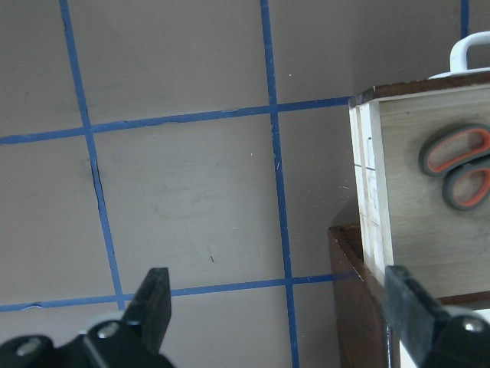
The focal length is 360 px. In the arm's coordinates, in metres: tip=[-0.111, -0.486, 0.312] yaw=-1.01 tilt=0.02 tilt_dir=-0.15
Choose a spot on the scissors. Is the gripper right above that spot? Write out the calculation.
Scissors: pixel (456, 152)
Where the gripper would land: (262, 167)
Error right in the picture ~ 0.182 m
Error up in the picture ~ 0.029 m
Picture right, in the arm's axes = (cos(yaw), sin(yaw)) = (cos(-1.01), sin(-1.01)) = (0.532, -0.847)
Picture up, in the arm's axes = (-sin(yaw), cos(yaw)) = (0.847, 0.532)
Move = error right * picture right + error up * picture up = 0.182 * (0.532, -0.847) + 0.029 * (0.847, 0.532) = (0.121, -0.139) m
Goal = tip + move = (-0.111, -0.486) + (0.121, -0.139) = (0.010, -0.625) m
Length of the move = sqrt(0.121**2 + (-0.139)**2) = 0.184 m
Lined up (within 0.02 m)? 0.184 >= 0.02, so no
